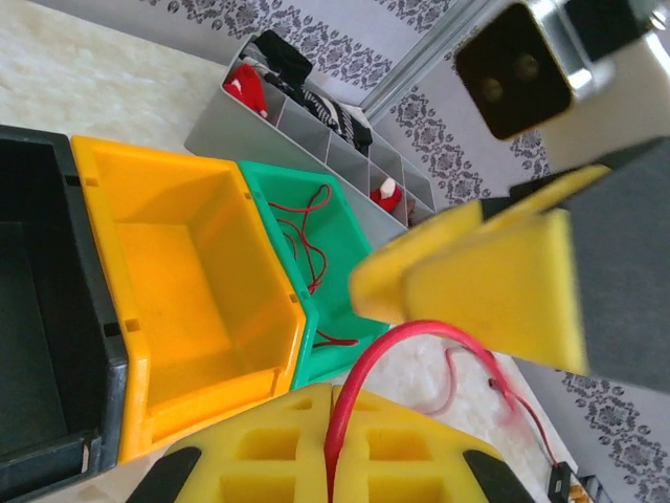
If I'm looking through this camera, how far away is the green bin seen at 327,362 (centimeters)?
Roughly 33 centimeters.
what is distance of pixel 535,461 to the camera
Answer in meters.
The camera is 0.54 meters from pixel 535,461.
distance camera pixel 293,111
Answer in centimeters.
Roughly 46 centimeters from the viewpoint.
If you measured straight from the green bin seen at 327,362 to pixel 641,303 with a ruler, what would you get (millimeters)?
Close to 263 millimeters.
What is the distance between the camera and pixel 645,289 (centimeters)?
It's roughly 9 centimeters from the lens.
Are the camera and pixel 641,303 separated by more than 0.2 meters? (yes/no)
no
